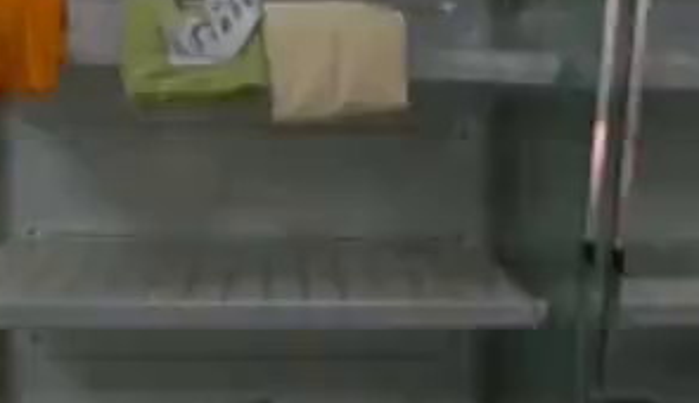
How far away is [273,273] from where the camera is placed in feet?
4.209

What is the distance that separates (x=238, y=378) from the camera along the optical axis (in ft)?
4.971

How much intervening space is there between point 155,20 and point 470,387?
0.922 m

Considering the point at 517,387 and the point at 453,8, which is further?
the point at 453,8

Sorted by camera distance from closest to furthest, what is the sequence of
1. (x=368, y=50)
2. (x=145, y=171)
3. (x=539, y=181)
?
(x=368, y=50) → (x=539, y=181) → (x=145, y=171)

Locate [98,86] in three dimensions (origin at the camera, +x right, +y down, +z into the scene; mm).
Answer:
(-440, -201, 1437)

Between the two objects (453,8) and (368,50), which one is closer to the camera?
(368,50)

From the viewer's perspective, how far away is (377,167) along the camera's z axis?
150.3cm

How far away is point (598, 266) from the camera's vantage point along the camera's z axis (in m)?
1.061

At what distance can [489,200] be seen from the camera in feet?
4.974

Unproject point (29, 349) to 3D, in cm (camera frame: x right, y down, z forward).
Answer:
(-58.9, 27.5, 148.3)

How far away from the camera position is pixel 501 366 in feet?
4.713

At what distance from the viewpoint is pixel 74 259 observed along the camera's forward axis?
1333mm

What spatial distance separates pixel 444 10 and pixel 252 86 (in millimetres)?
558

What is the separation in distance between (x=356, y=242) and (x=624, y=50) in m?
0.653

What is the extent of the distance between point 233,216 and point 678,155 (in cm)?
89.5

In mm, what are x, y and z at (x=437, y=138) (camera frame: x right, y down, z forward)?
(170, -118, 1502)

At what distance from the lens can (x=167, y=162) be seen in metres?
1.476

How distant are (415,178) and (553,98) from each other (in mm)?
381

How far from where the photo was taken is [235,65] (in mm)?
1076

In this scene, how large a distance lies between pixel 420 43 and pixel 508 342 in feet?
1.941

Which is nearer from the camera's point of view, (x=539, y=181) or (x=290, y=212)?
(x=539, y=181)

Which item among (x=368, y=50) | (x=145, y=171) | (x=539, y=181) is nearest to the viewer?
(x=368, y=50)
